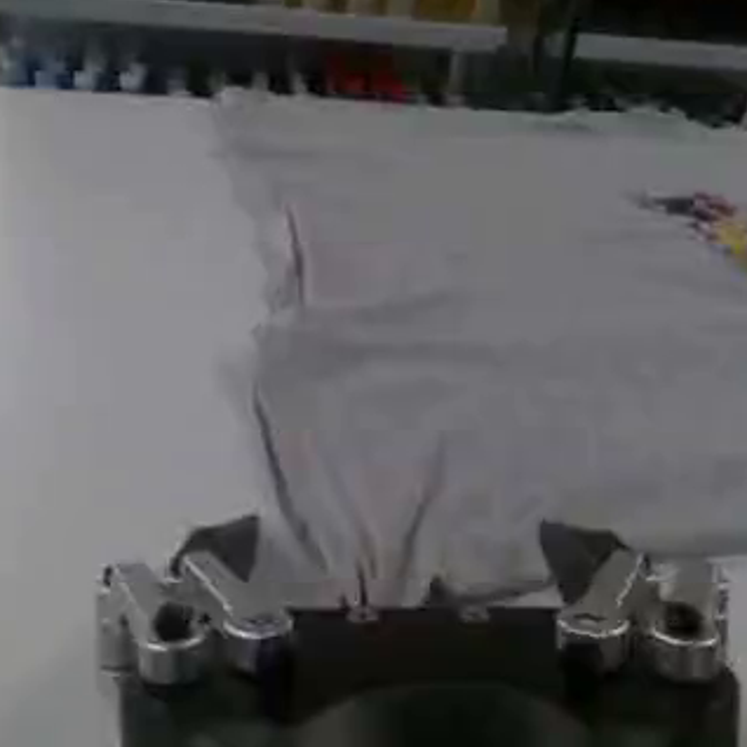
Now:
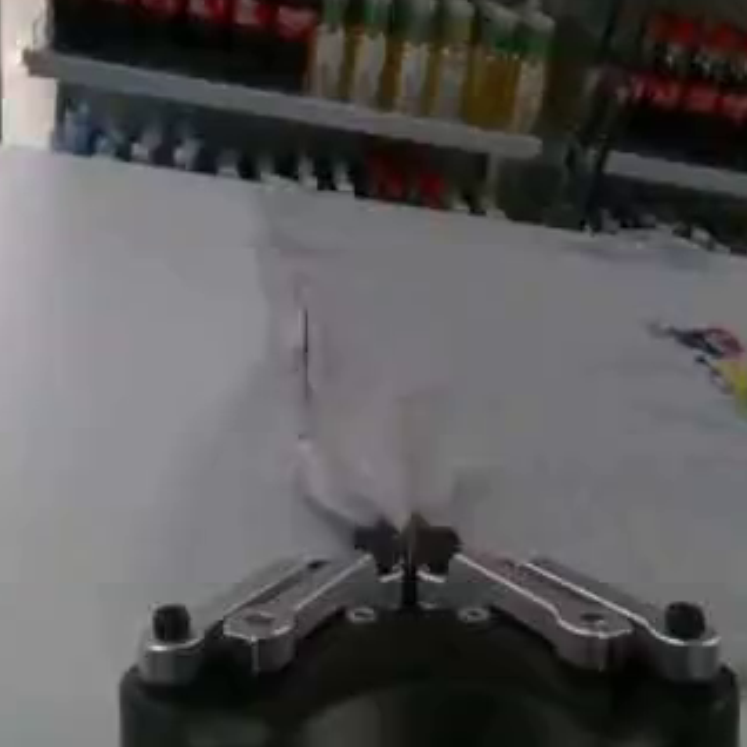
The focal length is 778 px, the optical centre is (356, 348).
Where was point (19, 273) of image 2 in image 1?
out of view
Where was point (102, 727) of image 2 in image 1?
[114, 733]
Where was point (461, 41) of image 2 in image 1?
out of view
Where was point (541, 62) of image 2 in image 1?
out of view
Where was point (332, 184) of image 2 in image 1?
[289, 93]
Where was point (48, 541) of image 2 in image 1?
[27, 523]
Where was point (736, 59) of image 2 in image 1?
out of view
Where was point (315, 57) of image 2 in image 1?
out of view
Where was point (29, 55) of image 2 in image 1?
out of view
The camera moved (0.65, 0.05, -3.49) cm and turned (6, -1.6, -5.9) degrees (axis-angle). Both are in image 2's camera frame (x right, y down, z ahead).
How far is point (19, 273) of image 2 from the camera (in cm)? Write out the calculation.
Same point in image 1: out of view, so can't triangulate
Depth by eye ≈ 42.1 cm
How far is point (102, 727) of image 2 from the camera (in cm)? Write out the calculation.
Same point in image 1: (114, 733)
Lens distortion: small
Corrected for the turn = (114, 733) rotated by (-6, 1.6, 5.9) degrees = (80, 808)
Parallax in y = 808 - 727 = 81 px
Pixels from centre = 808 - 348 = 460 px
Depth = (focal length × move down - pixels from centre × move ahead) / parallax = (778 × 0.05 - 460 × (-3.49)) / 81 = (38.9 - (-1605.4)) / 81 = 1644.3 / 81 = 20.3 cm
